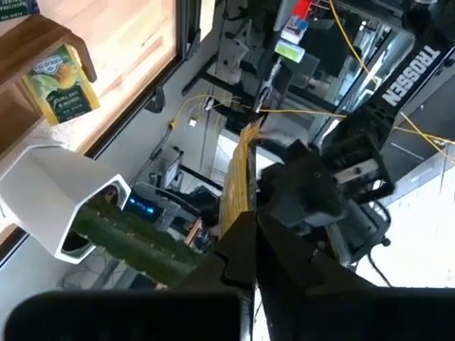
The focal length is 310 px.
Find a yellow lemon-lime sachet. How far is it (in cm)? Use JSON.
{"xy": [56, 80], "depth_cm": 36.8}
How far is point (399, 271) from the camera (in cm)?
336.1
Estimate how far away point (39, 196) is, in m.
0.372
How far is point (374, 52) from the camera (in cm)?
383.7
